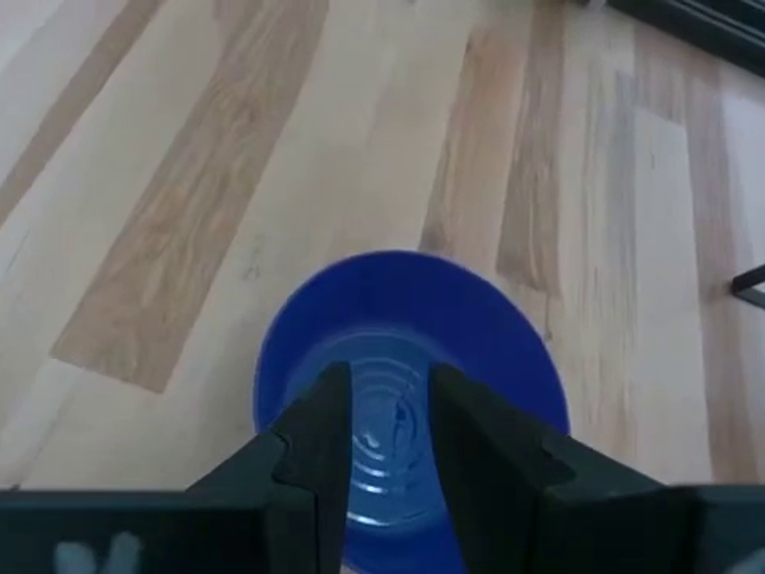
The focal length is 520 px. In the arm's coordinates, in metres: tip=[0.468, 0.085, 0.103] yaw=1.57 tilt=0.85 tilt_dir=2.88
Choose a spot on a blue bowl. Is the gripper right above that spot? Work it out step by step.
Blue bowl: pixel (392, 311)
Spot straight below the gripper: (286, 454)
Offset right in the picture ~ 0.041 m
Offset up in the picture ~ 0.060 m
Picture right, in the arm's axes = (cos(yaw), sin(yaw)) = (cos(1.57), sin(1.57)) = (0.001, 1.000)
Picture up, in the arm's axes = (-sin(yaw), cos(yaw)) = (-1.000, 0.001)
Move = offset right * picture right + offset up * picture up = 0.041 * (0.001, 1.000) + 0.060 * (-1.000, 0.001) = (-0.060, 0.041) m
Target = tip + move = (0.468, 0.085) + (-0.060, 0.041) = (0.408, 0.126) m
Distance to move = sqrt((-0.060)**2 + 0.041**2) = 0.073 m
Lined up (within 0.02 m)? 0.073 >= 0.02, so no
